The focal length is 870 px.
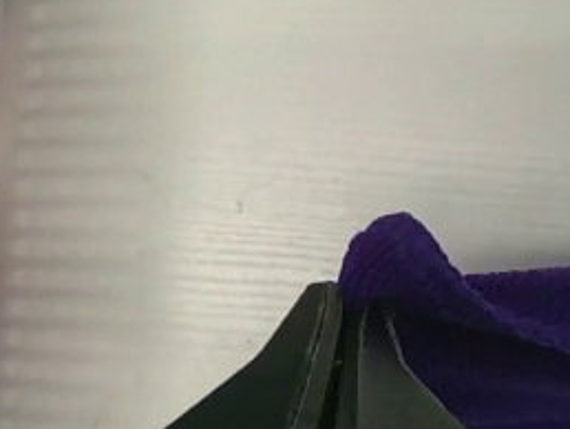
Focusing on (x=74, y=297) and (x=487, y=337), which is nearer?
(x=487, y=337)

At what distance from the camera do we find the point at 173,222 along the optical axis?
31.2cm

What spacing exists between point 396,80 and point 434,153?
1.14 inches

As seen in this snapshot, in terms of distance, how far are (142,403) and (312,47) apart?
138 millimetres

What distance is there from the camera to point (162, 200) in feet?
1.03

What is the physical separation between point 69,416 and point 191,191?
3.53 inches

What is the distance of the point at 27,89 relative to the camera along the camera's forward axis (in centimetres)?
32.4

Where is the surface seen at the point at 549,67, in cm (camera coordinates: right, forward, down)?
(9.2, 29.4, -5.1)

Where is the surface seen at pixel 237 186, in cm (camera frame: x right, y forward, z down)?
(-1.6, 30.9, -1.0)

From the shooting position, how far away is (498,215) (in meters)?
0.29

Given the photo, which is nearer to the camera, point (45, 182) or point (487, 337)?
point (487, 337)

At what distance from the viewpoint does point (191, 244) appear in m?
0.31

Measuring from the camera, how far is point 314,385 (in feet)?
0.33

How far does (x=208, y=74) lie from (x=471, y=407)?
18.2 cm

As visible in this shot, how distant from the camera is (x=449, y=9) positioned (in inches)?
11.86

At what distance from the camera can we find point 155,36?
318 millimetres

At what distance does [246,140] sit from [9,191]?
8.7 cm

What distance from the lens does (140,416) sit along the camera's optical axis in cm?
30.9

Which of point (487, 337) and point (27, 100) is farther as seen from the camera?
point (27, 100)

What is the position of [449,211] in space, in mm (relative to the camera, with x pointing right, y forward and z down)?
(57, 296, -1)

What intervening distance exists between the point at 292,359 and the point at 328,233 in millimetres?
195
